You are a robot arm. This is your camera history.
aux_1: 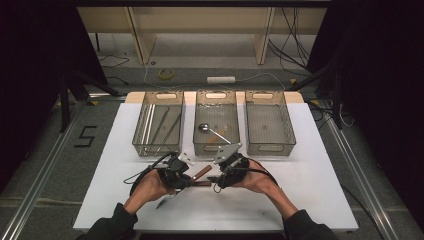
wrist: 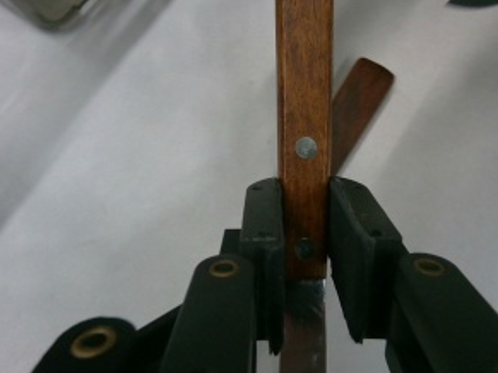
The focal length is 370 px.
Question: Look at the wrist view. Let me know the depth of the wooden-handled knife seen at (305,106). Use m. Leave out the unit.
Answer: 0.086

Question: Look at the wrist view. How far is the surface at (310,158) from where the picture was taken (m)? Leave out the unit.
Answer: 0.087

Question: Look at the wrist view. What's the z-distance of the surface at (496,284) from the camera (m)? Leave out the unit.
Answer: 0.129

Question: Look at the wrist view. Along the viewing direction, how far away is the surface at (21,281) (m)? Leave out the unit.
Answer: 0.130

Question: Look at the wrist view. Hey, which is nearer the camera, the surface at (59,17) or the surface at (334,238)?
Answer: surface at (334,238)

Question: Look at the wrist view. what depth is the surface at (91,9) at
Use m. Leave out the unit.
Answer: 0.146

